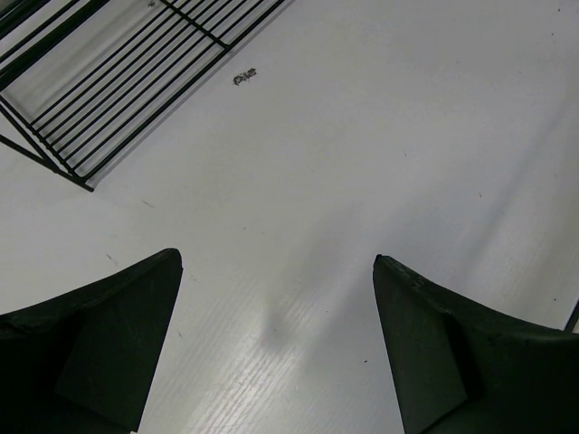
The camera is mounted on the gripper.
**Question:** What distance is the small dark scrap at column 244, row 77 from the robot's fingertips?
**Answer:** 11.9 inches away.

